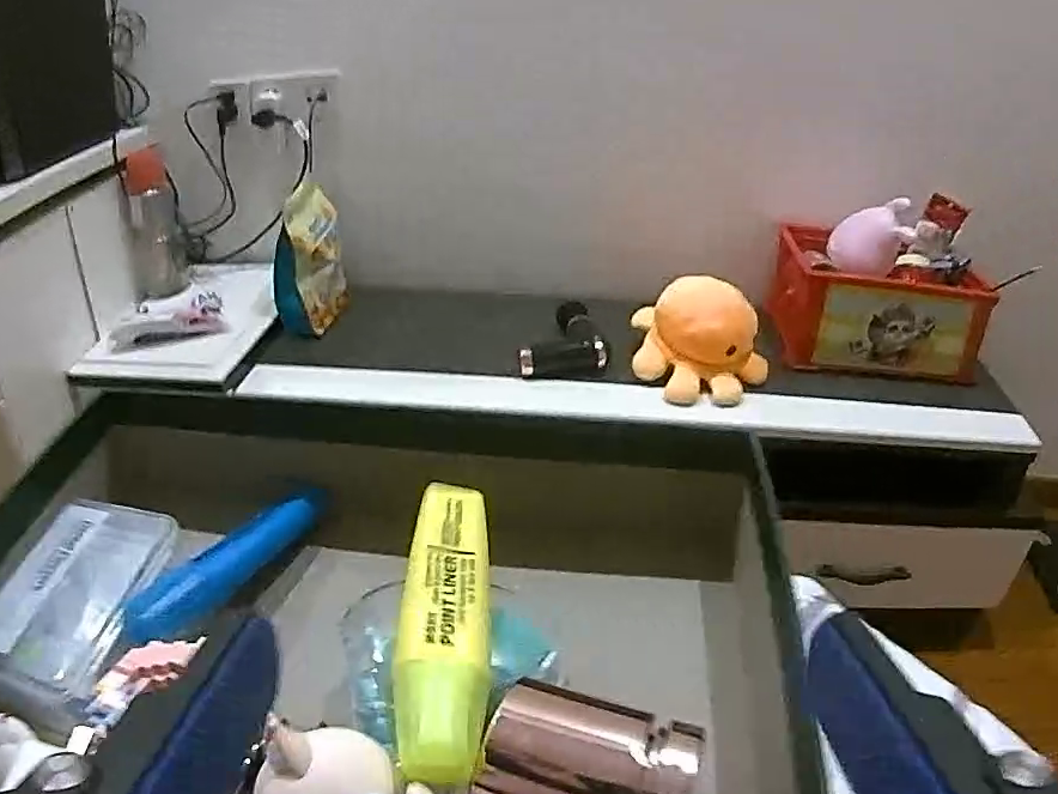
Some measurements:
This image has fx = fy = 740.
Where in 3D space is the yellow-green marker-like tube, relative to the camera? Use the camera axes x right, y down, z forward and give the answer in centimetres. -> (-2.4, 5.8, 17.9)
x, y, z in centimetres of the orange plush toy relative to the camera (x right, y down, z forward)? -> (21.5, -12.3, 94.5)
